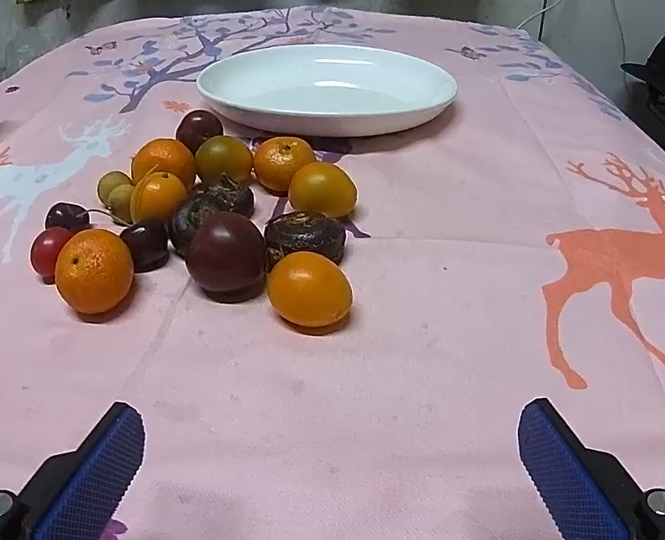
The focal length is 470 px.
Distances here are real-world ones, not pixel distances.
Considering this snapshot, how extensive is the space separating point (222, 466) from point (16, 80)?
725 mm

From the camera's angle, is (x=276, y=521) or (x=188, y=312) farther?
(x=188, y=312)

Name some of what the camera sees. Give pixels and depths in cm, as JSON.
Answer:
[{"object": "white plate", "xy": [327, 89], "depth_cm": 48.1}]

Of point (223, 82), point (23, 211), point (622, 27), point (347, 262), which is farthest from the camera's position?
point (622, 27)

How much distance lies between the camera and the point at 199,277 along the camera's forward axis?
0.224m

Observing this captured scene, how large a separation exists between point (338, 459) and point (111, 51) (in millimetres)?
750

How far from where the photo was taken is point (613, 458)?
7.6 cm

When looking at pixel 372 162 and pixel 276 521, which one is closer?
pixel 276 521

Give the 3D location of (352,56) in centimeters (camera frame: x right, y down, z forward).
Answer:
(2.4, -25.8, 52.3)

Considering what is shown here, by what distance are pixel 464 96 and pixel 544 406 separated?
0.449 metres

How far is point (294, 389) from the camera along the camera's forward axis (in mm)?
189

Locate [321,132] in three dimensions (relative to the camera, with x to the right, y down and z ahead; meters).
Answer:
(-0.008, -0.108, 0.355)

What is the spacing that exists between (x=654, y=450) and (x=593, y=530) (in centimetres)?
13.6

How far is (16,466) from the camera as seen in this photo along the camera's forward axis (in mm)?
147

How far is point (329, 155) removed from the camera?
0.359 metres

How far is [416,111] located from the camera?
0.357 metres

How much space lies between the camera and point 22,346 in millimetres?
200

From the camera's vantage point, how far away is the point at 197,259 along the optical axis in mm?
222
